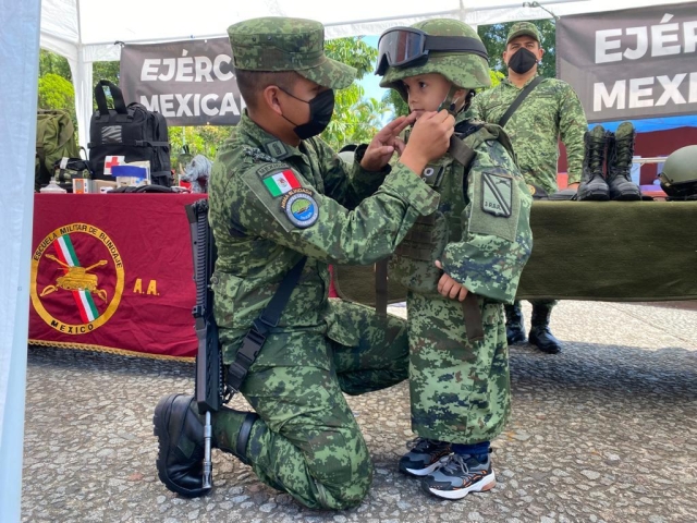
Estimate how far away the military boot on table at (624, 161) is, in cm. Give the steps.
Edges: (621, 122), (629, 200)
Real span ≈ 35.4 cm
Span in the image = sqrt((629 - 621)^2 + (200 - 122)^2) = 78 px
Focal length ≈ 580 px
Distance = focal length * real span / span in the image = 580 * 35.4 / 78 = 263.2 cm
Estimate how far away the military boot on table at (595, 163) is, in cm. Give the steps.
Edges: (594, 127), (594, 201)
Real span ≈ 33.7 cm
Span in the image = 201 - 127 = 74 px
Distance = focal length * real span / span in the image = 580 * 33.7 / 74 = 264.1 cm
